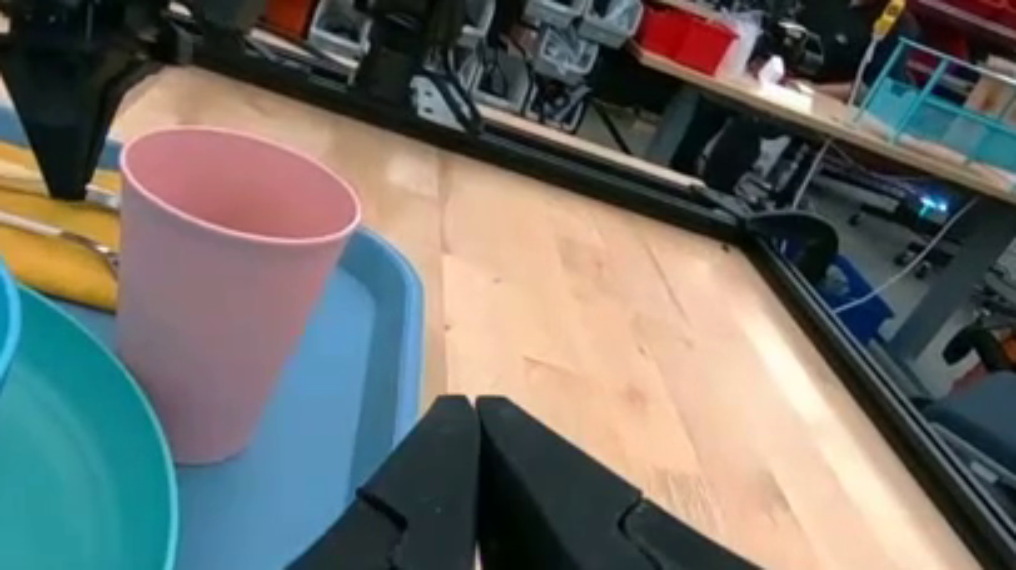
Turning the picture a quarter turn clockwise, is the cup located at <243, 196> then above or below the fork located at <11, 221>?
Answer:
Below
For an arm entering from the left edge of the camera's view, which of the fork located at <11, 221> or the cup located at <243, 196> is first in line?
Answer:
The fork
